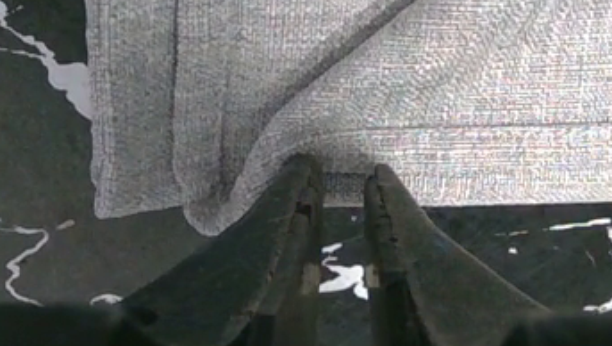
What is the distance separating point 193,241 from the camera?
16.7cm

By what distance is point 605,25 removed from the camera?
14.8 centimetres

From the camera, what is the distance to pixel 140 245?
0.164 metres

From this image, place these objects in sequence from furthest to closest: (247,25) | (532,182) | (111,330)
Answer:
(532,182)
(247,25)
(111,330)

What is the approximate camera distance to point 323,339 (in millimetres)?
195

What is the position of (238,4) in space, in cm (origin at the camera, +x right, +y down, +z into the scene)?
(-1.2, -2.9, 13.2)

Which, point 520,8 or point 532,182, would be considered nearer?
point 520,8

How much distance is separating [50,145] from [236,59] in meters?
0.038

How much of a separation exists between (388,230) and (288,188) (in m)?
0.025

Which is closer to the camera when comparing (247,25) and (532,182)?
(247,25)

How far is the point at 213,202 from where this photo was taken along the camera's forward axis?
0.498 feet

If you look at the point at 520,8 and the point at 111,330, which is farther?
the point at 520,8

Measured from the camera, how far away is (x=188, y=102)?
0.456 ft

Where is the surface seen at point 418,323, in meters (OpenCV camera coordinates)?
(0.011, 0.014, 0.073)

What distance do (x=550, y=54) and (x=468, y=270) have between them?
0.235 feet

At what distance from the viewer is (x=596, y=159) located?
0.529ft

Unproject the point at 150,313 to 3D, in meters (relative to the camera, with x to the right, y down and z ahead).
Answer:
(-0.015, 0.013, 0.079)

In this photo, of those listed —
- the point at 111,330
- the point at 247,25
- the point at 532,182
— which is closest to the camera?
the point at 111,330

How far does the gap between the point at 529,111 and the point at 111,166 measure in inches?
3.21

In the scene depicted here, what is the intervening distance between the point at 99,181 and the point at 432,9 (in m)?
0.068

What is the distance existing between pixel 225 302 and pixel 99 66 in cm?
6.3

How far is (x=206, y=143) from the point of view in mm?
145

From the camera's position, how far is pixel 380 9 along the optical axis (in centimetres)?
13.9
